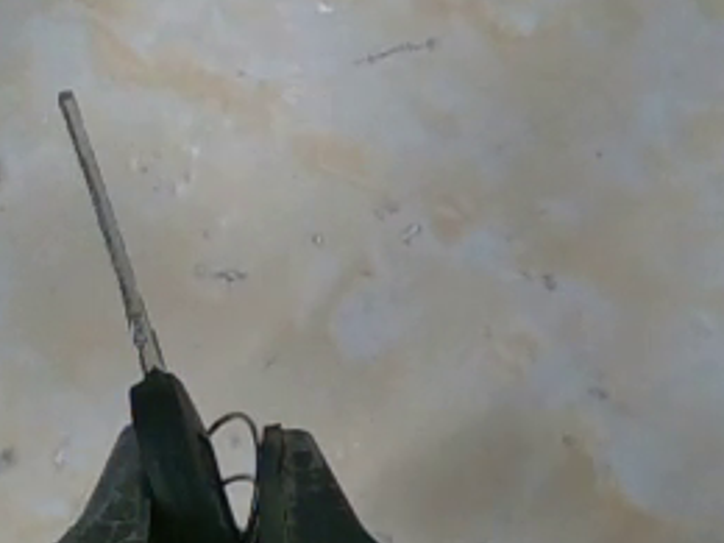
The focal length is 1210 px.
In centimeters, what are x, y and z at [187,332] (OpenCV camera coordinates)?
(-3.6, 1.3, 24.7)

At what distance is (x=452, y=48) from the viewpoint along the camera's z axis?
0.784 ft

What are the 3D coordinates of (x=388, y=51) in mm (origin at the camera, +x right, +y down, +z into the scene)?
(5, -44, 243)

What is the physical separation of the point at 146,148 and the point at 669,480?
0.125 m

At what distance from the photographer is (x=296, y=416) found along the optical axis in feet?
0.778

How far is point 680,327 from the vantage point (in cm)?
21.9

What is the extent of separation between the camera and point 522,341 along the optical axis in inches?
8.93

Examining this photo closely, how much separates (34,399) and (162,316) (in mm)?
35

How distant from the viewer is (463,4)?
0.786 feet

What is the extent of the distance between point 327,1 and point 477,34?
0.107 ft

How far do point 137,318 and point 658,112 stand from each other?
0.364 ft

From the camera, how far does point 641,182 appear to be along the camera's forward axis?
0.225 m

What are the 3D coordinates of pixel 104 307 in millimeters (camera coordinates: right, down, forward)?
(-55, 8, 253)

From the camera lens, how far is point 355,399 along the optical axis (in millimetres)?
235

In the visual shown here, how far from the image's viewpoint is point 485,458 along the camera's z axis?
0.740 ft

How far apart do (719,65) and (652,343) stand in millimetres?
52

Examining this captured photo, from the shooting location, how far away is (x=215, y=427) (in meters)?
0.241
